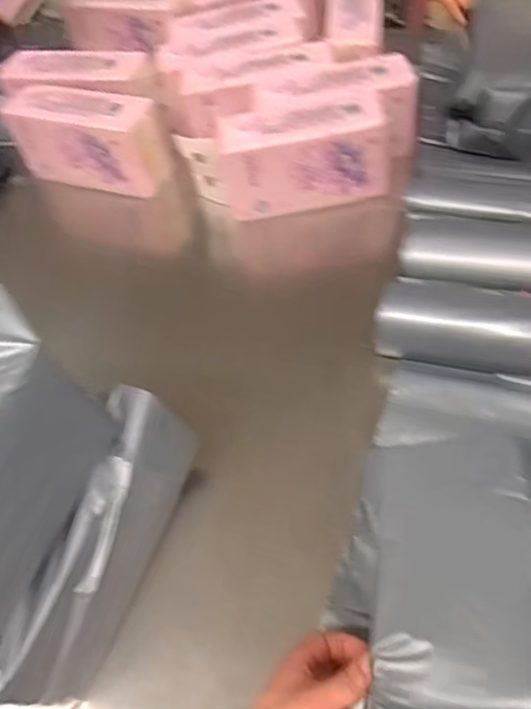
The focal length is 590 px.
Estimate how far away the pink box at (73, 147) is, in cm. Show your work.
Edges: (4, 125), (166, 146)
Physical span ≈ 26.9 cm
Apparent span = √((166 − 4)² + (146 − 125)²) = 163 px
Depth = focal length × physical span / apparent span = 590 × 26.9 / 163 = 97.4 cm
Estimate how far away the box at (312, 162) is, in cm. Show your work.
Edges: (215, 170), (388, 135)
Physical span ≈ 27.0 cm
Apparent span = √((388 − 215)² + (170 − 135)²) = 177 px
Depth = focal length × physical span / apparent span = 590 × 27.0 / 177 = 90.0 cm
